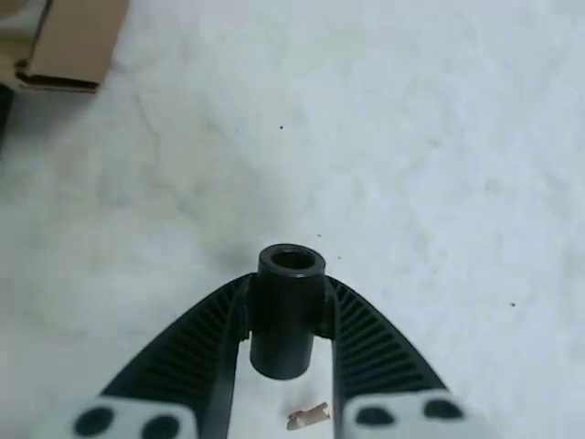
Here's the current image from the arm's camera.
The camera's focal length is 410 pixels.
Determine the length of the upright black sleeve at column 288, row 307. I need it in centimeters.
4.0 cm
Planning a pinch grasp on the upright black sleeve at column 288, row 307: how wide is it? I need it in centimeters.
2.2 cm
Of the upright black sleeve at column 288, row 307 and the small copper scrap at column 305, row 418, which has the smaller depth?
the upright black sleeve
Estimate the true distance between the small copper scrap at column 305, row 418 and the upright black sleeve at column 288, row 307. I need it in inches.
2.8 in
